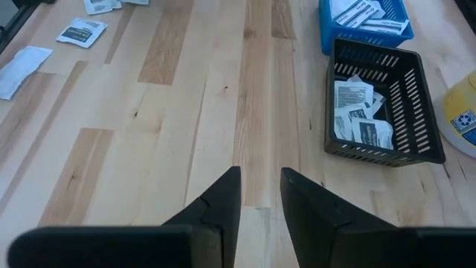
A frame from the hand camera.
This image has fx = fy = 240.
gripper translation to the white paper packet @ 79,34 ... 23.8 cm to the left, 7.1 cm up, 27.3 cm forward
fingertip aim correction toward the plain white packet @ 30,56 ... 28.5 cm to the left, 4.3 cm up
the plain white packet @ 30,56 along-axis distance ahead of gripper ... 23.5 cm
